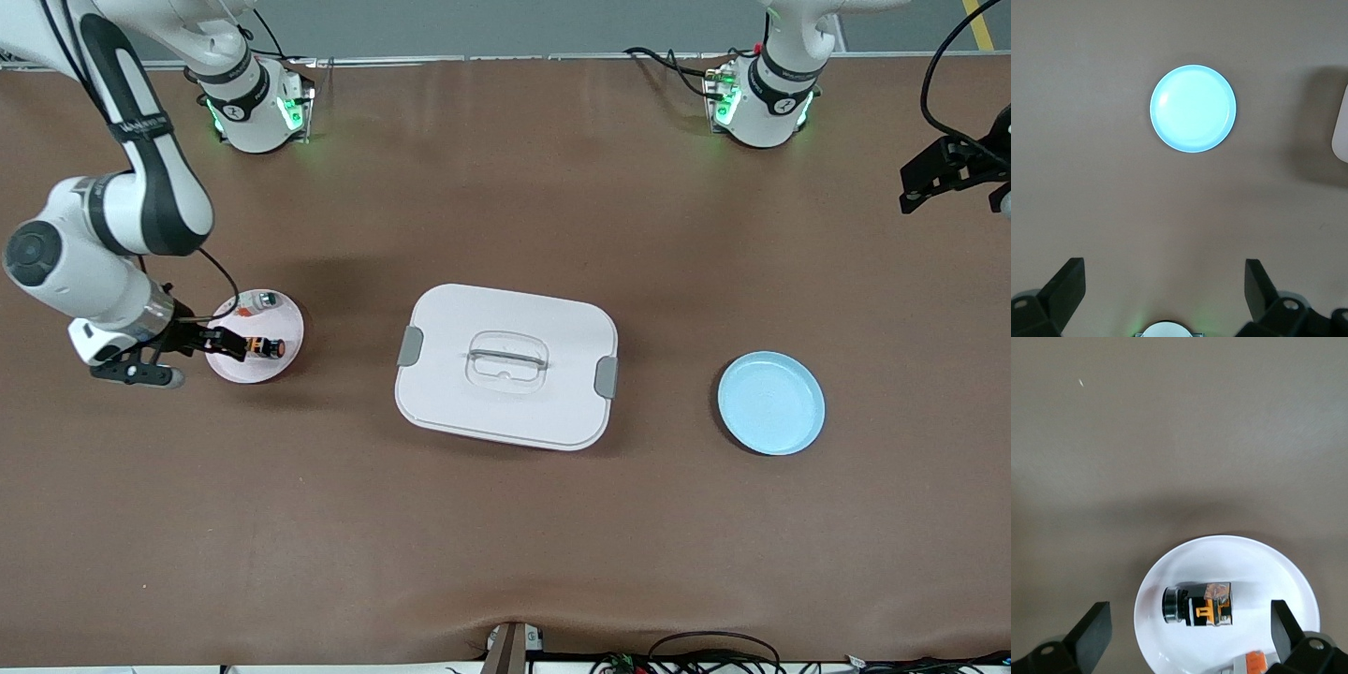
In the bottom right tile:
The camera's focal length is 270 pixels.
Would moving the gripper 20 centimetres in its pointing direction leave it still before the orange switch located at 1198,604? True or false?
false
